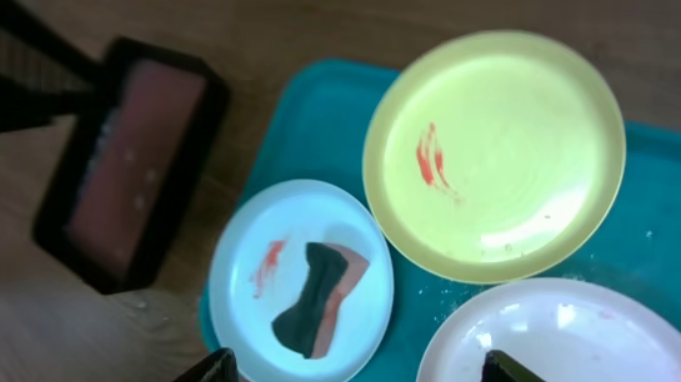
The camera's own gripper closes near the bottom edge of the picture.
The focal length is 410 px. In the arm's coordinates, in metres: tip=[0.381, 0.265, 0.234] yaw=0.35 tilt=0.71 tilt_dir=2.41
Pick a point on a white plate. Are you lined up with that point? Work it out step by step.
White plate: at (611, 337)
Going straight down, the gripper lands at: (472, 323)
Offset right in the image ~ 0.090 m
Offset up in the image ~ -0.007 m
Image right, in the arm's axes = (cos(yaw), sin(yaw)) = (cos(0.35), sin(0.35)) = (0.939, 0.343)
Image up, in the arm's axes = (-sin(yaw), cos(yaw)) = (-0.343, 0.939)
Move = offset right * image right + offset up * image up = 0.090 * (0.939, 0.343) + (-0.007) * (-0.343, 0.939) = (0.087, 0.024) m
Target = tip + move = (0.381, 0.265) + (0.087, 0.024) = (0.468, 0.289) m
Length of the move = sqrt(0.087**2 + 0.024**2) = 0.090 m
Lined up (within 0.02 m)? 0.090 >= 0.02, so no
